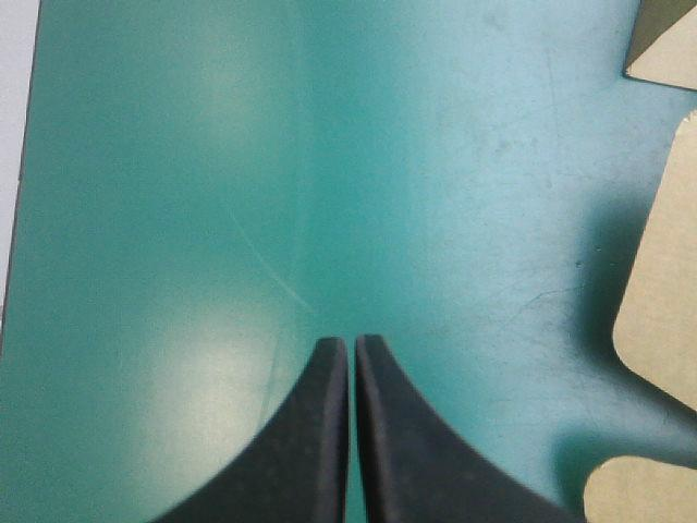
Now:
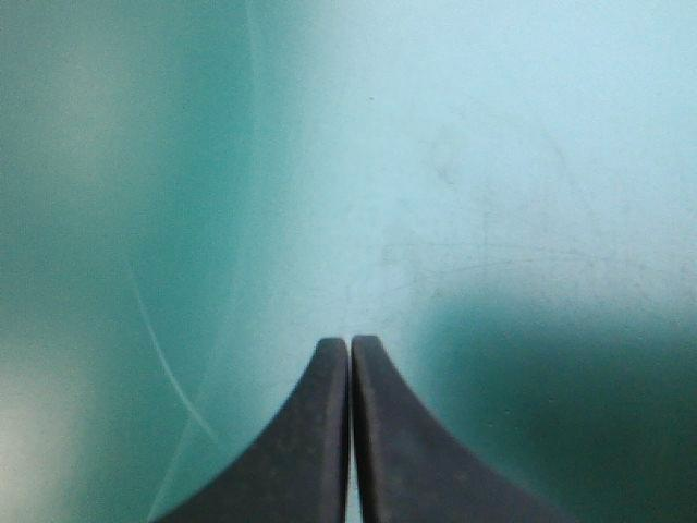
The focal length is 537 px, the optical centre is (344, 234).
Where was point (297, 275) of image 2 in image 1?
[358, 155]
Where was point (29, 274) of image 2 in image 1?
[143, 199]
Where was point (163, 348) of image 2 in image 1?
[254, 240]
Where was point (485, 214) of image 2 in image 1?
[551, 46]
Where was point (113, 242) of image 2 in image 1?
[198, 161]
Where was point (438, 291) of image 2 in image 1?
[505, 140]
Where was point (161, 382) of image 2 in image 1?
[258, 269]
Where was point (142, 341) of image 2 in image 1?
[236, 238]
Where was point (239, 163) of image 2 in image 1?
[287, 65]
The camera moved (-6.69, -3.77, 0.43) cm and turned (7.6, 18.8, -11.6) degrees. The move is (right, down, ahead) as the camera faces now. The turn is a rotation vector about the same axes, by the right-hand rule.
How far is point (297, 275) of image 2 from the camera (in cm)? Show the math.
Match in image 1: (358, 155)
Lens distortion: small
With the camera's turn undone = (358, 155) rotated by (-7.6, -18.8, 11.6) degrees = (188, 211)
Shift in x = 188 − 297 = -109 px
Pixels from centre = 188 − 344 = -156 px
Depth = (focal length × move right − pixels from centre × move ahead) ÷ shift = (537 × (-6.69) − (-156) × 0.43) ÷ (-109) = (-3592.53 − (-67.08)) ÷ (-109) = -3525.45 ÷ (-109) = 32.3 cm
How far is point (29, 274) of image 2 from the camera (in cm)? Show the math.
Match in image 1: (143, 199)
Lens distortion: small
With the camera's turn undone = (143, 199) rotated by (-7.6, -18.8, 11.6) degrees = (-86, 203)
Shift in x = -86 − 29 = -115 px
Pixels from centre = -86 − 344 = -430 px
Depth = (focal length × move right − pixels from centre × move ahead) ÷ shift = (537 × (-6.69) − (-430) × 0.43) ÷ (-115) = (-3592.53 − (-184.9)) ÷ (-115) = -3407.63 ÷ (-115) = 29.6 cm
